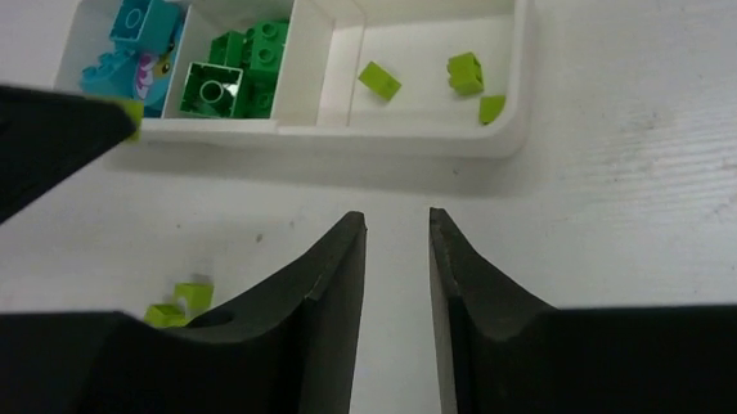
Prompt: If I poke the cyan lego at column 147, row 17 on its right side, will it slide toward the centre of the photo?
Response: no

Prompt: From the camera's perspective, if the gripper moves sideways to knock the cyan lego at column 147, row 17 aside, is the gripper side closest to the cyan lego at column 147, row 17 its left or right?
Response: left

